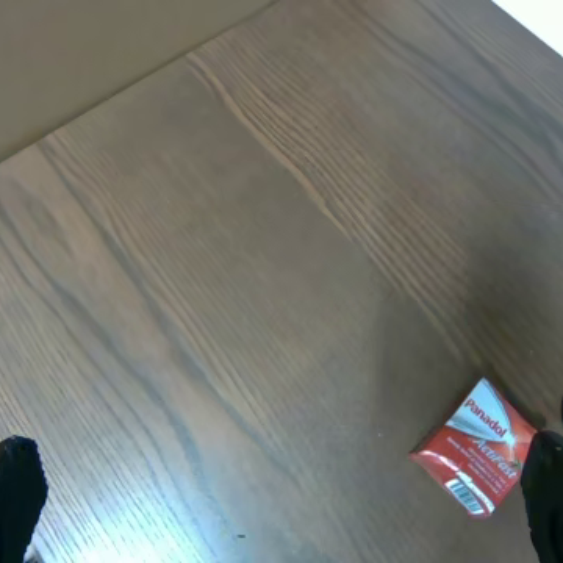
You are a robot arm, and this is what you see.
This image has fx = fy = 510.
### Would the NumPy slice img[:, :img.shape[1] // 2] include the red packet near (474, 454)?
no

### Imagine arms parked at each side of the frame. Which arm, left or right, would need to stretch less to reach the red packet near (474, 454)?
right

